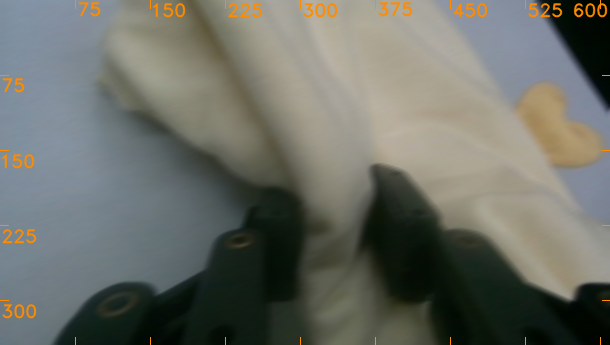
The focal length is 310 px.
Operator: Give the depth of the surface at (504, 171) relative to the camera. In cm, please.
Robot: Around 11.0 cm.
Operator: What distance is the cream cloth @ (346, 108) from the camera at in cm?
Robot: Around 10.0 cm.
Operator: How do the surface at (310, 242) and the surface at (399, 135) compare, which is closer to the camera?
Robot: The surface at (310, 242).
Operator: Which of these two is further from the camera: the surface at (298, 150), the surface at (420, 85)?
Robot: The surface at (420, 85).
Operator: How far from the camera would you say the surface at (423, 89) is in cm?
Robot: Around 12.2 cm.
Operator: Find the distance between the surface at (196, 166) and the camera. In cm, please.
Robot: Around 8.4 cm.
